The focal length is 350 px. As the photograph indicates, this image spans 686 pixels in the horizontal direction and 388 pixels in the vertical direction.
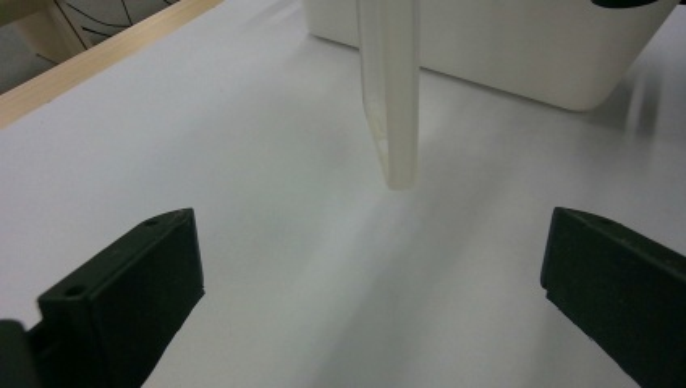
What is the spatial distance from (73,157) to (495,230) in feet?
0.975

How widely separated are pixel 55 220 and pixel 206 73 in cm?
17.1

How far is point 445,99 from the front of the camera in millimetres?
281

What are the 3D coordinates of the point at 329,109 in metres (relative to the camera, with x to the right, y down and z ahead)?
(-0.011, -0.068, 0.281)

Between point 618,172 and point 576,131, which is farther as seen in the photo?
point 576,131

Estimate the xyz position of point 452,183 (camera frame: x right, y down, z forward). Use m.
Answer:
(0.071, -0.007, 0.228)

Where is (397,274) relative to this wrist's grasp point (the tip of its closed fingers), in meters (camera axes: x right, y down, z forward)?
(0.020, 0.036, 0.077)

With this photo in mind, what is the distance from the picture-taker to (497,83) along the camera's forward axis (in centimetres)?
27.2

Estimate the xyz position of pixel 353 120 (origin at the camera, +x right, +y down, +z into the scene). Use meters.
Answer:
(0.008, -0.057, 0.271)

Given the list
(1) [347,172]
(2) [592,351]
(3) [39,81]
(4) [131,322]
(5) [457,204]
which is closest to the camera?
(4) [131,322]

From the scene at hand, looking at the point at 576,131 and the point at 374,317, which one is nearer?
the point at 374,317

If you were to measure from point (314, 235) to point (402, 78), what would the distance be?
0.116 metres

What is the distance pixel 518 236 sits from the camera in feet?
0.663

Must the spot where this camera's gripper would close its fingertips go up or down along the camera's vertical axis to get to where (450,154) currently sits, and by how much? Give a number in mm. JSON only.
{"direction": "up", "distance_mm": 35}

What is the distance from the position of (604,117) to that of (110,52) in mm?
485

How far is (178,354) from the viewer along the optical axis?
0.554ft

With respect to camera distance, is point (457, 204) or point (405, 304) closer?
point (405, 304)

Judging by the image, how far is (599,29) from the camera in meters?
0.208

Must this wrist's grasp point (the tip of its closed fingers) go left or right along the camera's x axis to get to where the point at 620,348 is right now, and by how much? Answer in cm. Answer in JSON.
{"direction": "right", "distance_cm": 4.8}

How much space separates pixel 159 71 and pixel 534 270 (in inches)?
13.54

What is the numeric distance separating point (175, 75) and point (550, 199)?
1.055 feet

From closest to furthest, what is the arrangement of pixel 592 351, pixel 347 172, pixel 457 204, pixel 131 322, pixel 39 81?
1. pixel 131 322
2. pixel 592 351
3. pixel 457 204
4. pixel 347 172
5. pixel 39 81

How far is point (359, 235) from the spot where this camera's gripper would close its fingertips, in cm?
9.5

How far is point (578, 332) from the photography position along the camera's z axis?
16.9 centimetres

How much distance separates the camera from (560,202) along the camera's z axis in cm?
21.5

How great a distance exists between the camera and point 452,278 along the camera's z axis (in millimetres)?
188

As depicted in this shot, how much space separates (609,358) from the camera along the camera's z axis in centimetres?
16.1
